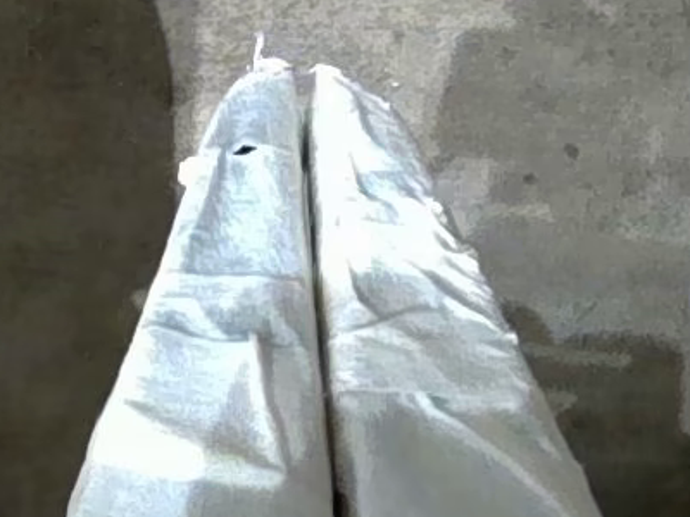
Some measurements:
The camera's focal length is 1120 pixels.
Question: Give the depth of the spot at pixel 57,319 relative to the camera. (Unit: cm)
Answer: 53.1 centimetres

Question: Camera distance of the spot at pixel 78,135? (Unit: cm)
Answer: 51.2 centimetres

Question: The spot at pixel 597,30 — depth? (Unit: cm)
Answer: 52.6 centimetres

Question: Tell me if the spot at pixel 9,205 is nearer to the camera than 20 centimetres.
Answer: No

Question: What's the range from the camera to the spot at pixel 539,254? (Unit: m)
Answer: 0.549 metres

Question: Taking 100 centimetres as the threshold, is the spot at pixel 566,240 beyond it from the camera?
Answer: No

